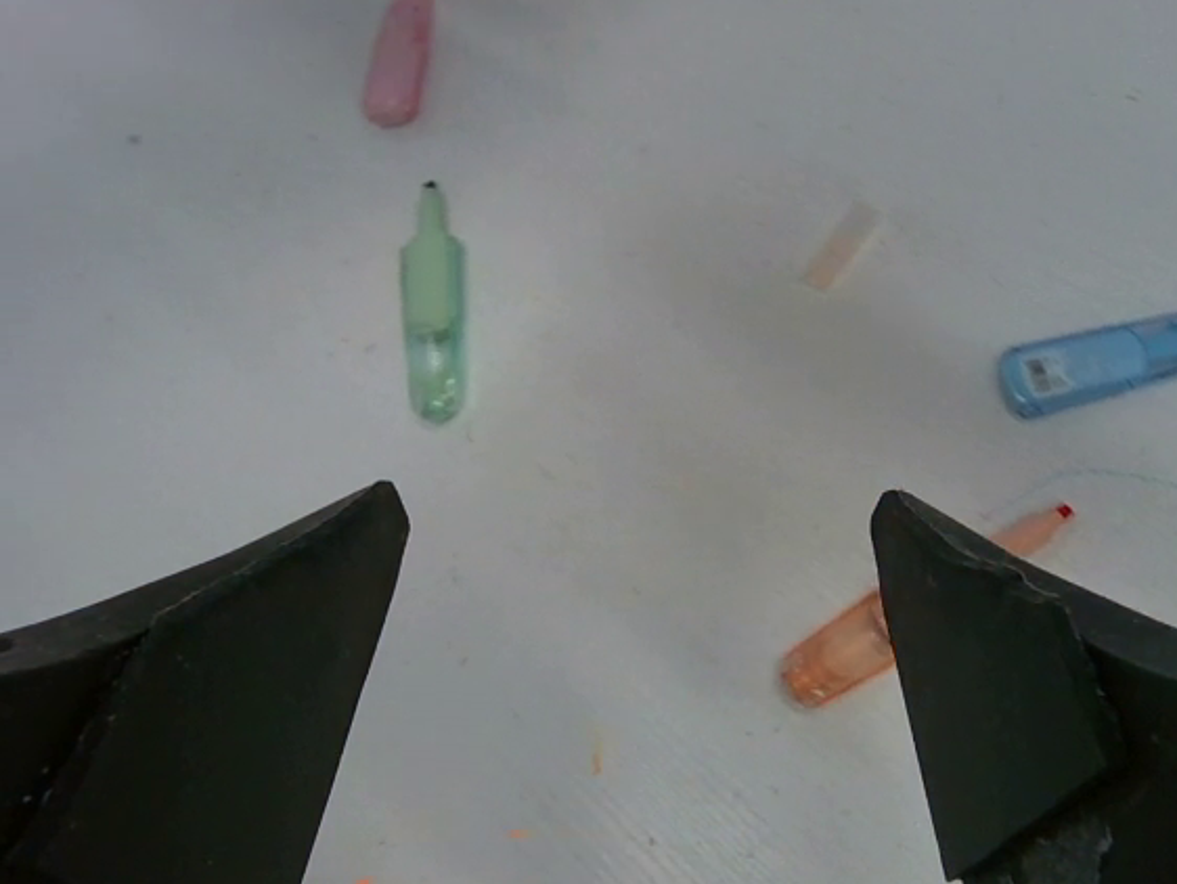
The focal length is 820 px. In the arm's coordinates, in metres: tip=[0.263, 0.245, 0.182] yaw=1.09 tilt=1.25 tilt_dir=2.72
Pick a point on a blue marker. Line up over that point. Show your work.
Blue marker: at (1115, 363)
Where the gripper would land: (730, 617)
Error right in the image: about 0.143 m
Error up in the image: about 0.087 m
Image right, in the arm's axes = (cos(yaw), sin(yaw)) = (cos(1.09), sin(1.09)) = (0.462, 0.887)
Image up, in the arm's axes = (-sin(yaw), cos(yaw)) = (-0.887, 0.462)
Move = error right * image right + error up * image up = 0.143 * (0.462, 0.887) + 0.087 * (-0.887, 0.462) = (-0.011, 0.167) m
Goal = tip + move = (0.263, 0.245) + (-0.011, 0.167) = (0.252, 0.412) m
Length of the move = sqrt((-0.011)^2 + 0.167^2) = 0.167 m
Lined up already (within 0.02 m)? 0.167 >= 0.02, so no
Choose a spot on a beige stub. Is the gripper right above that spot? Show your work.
Beige stub: at (842, 246)
Where the gripper would land: (730, 617)
Error right in the image: about 0.050 m
Error up in the image: about 0.150 m
Image right, in the arm's axes = (cos(yaw), sin(yaw)) = (cos(1.09), sin(1.09)) = (0.462, 0.887)
Image up, in the arm's axes = (-sin(yaw), cos(yaw)) = (-0.887, 0.462)
Move = error right * image right + error up * image up = 0.050 * (0.462, 0.887) + 0.150 * (-0.887, 0.462) = (-0.110, 0.114) m
Goal = tip + move = (0.263, 0.245) + (-0.110, 0.114) = (0.153, 0.359) m
Length of the move = sqrt((-0.110)^2 + 0.114^2) = 0.158 m
Lined up (within 0.02 m)? 0.158 >= 0.02, so no
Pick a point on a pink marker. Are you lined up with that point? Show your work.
Pink marker: at (394, 51)
Where the gripper would land: (730, 617)
Error right in the image: about -0.159 m
Error up in the image: about 0.273 m
Image right, in the arm's axes = (cos(yaw), sin(yaw)) = (cos(1.09), sin(1.09)) = (0.462, 0.887)
Image up, in the arm's axes = (-sin(yaw), cos(yaw)) = (-0.887, 0.462)
Move = error right * image right + error up * image up = -0.159 * (0.462, 0.887) + 0.273 * (-0.887, 0.462) = (-0.316, -0.015) m
Goal = tip + move = (0.263, 0.245) + (-0.316, -0.015) = (-0.053, 0.230) m
Length of the move = sqrt((-0.316)^2 + (-0.015)^2) = 0.316 m
Lined up (within 0.02 m)? 0.316 >= 0.02, so no
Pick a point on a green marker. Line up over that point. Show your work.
Green marker: at (434, 308)
Where the gripper would land: (730, 617)
Error right in the image: about -0.124 m
Error up in the image: about 0.129 m
Image right, in the arm's axes = (cos(yaw), sin(yaw)) = (cos(1.09), sin(1.09)) = (0.462, 0.887)
Image up, in the arm's axes = (-sin(yaw), cos(yaw)) = (-0.887, 0.462)
Move = error right * image right + error up * image up = -0.124 * (0.462, 0.887) + 0.129 * (-0.887, 0.462) = (-0.172, -0.050) m
Goal = tip + move = (0.263, 0.245) + (-0.172, -0.050) = (0.091, 0.195) m
Length of the move = sqrt((-0.172)^2 + (-0.050)^2) = 0.179 m
Lined up already (within 0.02 m)? 0.179 >= 0.02, so no
